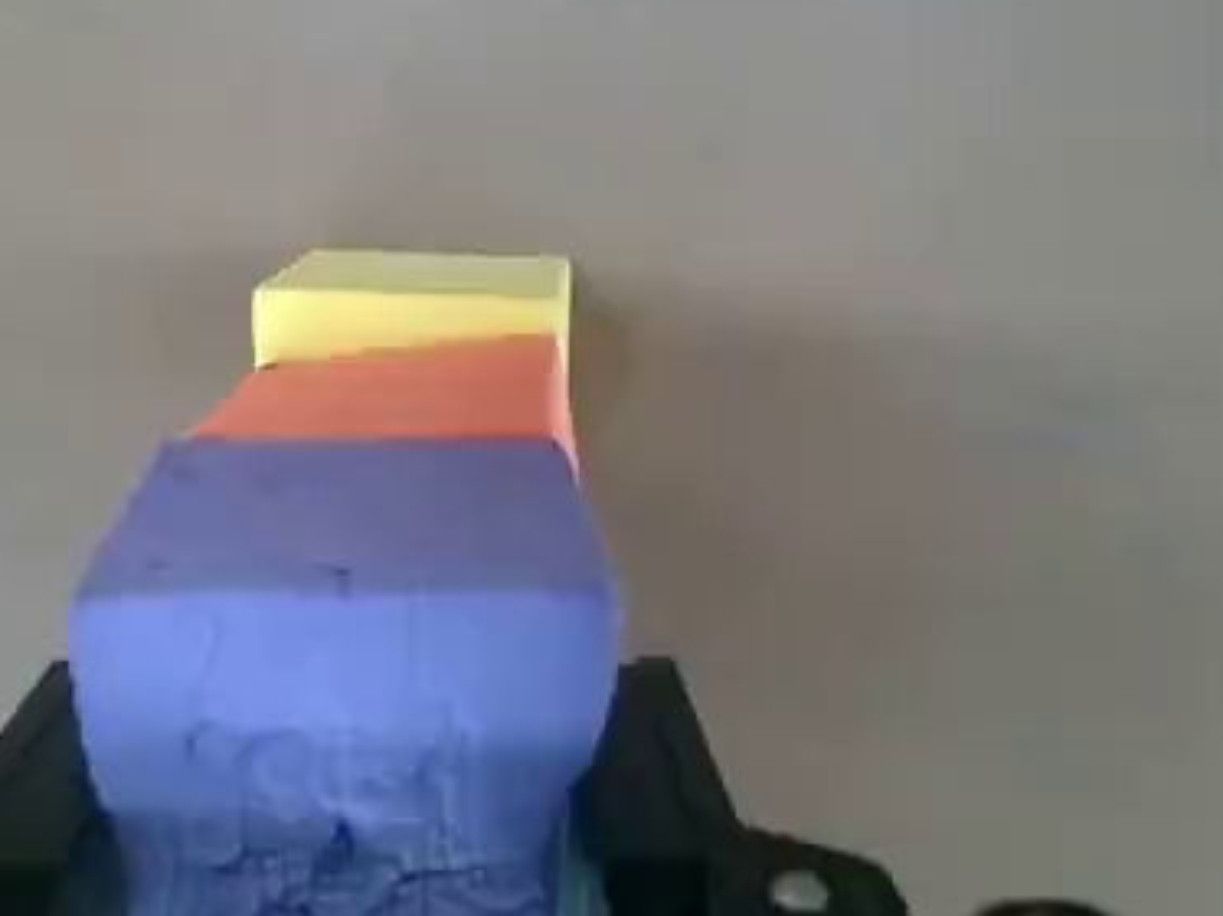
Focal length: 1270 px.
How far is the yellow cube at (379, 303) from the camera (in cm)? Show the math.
True size ≈ 6.4 cm
Edges: (252, 309), (569, 295)
Size in pixels = √((569 - 252)² + (309 - 295)²) = 317 px
Depth = focal length · true size / size in pixels = 1270 · 6.4 / 317 = 25.6 cm
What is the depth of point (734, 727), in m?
0.32
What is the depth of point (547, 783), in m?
0.12
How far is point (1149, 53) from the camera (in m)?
0.28
